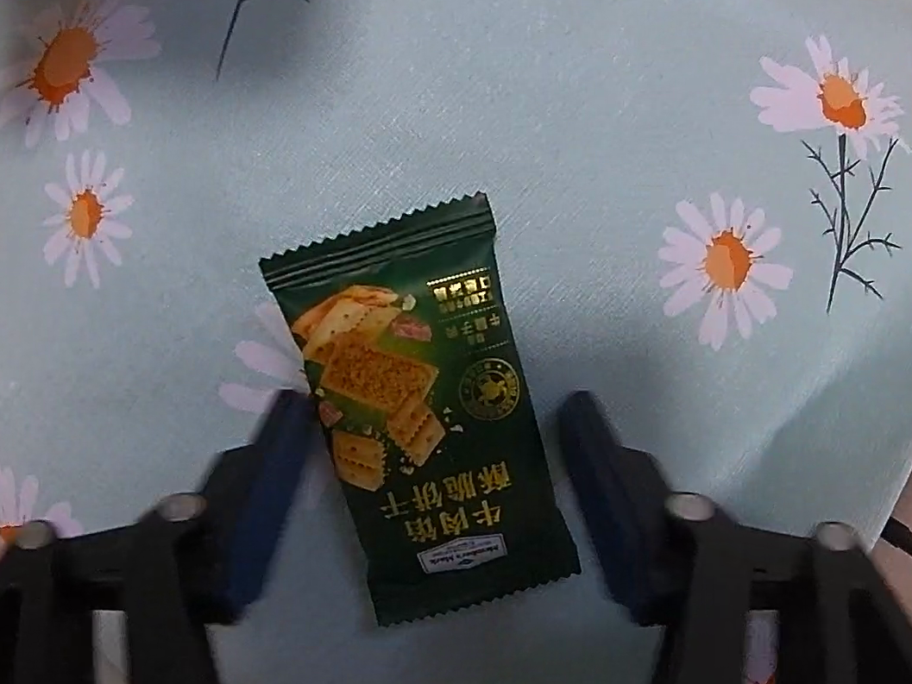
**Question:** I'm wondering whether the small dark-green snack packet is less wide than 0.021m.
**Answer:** No

